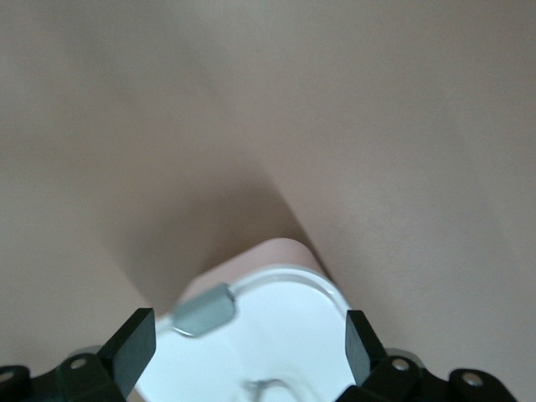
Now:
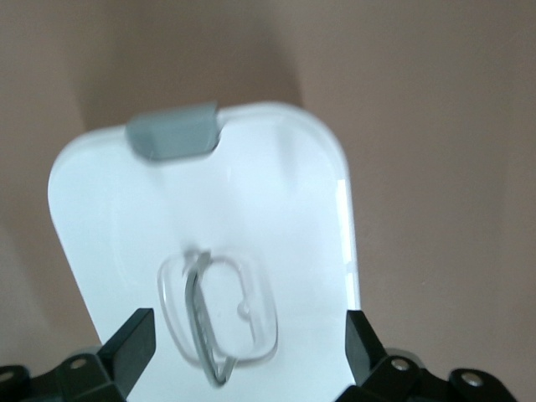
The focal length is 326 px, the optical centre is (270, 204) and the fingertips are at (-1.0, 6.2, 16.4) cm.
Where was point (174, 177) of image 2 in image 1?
[216, 340]
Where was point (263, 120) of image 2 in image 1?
[264, 283]
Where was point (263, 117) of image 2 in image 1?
[264, 281]
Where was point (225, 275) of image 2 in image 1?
[278, 391]
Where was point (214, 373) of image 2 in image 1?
out of view
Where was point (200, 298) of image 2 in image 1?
out of view
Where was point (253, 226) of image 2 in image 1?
[285, 353]
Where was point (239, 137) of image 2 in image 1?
[251, 300]
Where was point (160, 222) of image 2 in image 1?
[217, 372]
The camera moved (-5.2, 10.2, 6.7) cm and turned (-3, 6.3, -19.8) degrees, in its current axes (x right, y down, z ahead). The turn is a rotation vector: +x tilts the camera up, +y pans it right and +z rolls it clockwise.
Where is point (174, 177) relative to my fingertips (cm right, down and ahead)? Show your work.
Same point in image 1: (216, 340)
Lens distortion: small
Without the rotation = (216, 340) rotated by (3, -6.3, 19.8) degrees = (139, 292)
Disparity in y = 292 − 177 = 115 px
Pixels from centre = 292 − 204 = 88 px
Depth = (focal length × move down − pixels from centre × move ahead) ÷ disparity = (326 × 10.2 − 88 × 6.7) ÷ 115 = (3325.2 − 589.6) ÷ 115 = 2735.6 ÷ 115 = 23.8 cm
Right of the camera = (x − centre x) × depth ÷ focal length = (174 − 270) × 23.8 ÷ 326 = -7.0 cm
Down from the camera = (y − centre y) × depth ÷ focal length = (177 − 204) × 23.8 ÷ 326 = -2.0 cm
From the fingertips = (right, down, depth) − fingertips = (-7.0, -2.0, 23.8) − (-1.0, 6.2, 16.4) = (-6.0, -8.2, 7.4) cm
Is that point where the fingertips would close? no
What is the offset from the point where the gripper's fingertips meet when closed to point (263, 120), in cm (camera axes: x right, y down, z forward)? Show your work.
Same point in image 1: (264, 283)
Lens distortion: small
Without the rotation = (264, 283) rotated by (3, -6.3, 19.8) degrees = (205, 253)
Disparity in y = 253 − 120 = 133 px
Pixels from centre = 253 − 204 = 49 px
Depth = (focal length × move down − pixels from centre × move ahead) ÷ disparity = (326 × 10.2 − 49 × 6.7) ÷ 133 = (3325.2 − 328.3) ÷ 133 = 2996.9 ÷ 133 = 22.5 cm
Right of the camera = (x − centre x) × depth ÷ focal length = (263 − 270) × 22.5 ÷ 326 = -0.5 cm
Down from the camera = (y − centre y) × depth ÷ focal length = (120 − 204) × 22.5 ÷ 326 = -5.8 cm
From the fingertips = (right, down, depth) − fingertips = (-0.5, -5.8, 22.5) − (-1.0, 6.2, 16.4) = (0.5, -12.0, 6.1) cm
Is that point where the fingertips would close? no
